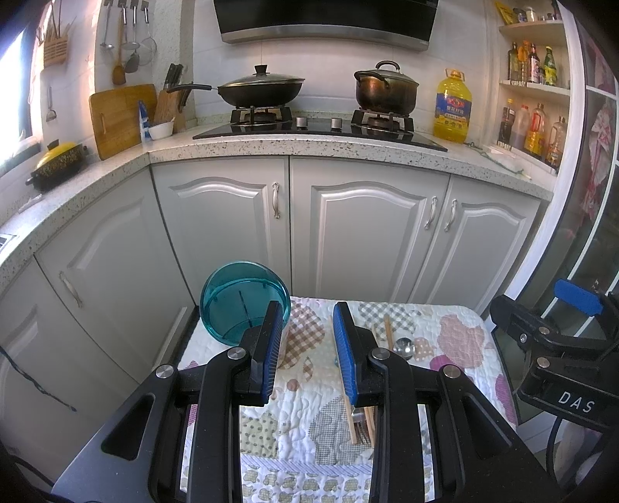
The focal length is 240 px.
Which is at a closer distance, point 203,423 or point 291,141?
point 203,423

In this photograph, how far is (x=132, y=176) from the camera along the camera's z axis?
53.0 cm

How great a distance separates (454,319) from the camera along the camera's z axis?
1.354ft

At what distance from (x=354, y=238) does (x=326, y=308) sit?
319mm

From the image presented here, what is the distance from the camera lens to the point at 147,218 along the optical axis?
64.4 centimetres

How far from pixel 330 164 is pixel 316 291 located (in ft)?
1.540

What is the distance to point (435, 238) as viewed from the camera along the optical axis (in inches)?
26.67

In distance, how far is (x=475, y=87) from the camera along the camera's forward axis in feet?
2.414

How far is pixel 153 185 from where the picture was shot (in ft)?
2.105

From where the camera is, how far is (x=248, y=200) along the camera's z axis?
0.662m

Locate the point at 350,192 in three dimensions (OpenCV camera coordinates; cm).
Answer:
(11.9, -16.3, 62.3)

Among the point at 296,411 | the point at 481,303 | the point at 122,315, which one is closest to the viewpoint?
the point at 296,411

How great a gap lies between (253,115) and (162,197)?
41.2cm

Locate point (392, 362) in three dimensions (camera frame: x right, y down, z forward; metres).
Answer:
(0.030, 0.039, 0.074)

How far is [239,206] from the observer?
2.214 ft

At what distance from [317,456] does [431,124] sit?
128.2 centimetres

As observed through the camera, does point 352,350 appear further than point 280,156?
No

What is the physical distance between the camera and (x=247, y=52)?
0.797m

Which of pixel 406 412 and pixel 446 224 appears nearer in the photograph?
pixel 406 412

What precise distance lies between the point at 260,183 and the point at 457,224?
0.608m

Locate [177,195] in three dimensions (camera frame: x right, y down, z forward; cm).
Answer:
(-41.1, -18.5, 66.5)

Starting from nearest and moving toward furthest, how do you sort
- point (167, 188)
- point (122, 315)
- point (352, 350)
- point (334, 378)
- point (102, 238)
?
point (352, 350), point (334, 378), point (102, 238), point (122, 315), point (167, 188)

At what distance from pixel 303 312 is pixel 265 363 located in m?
0.370
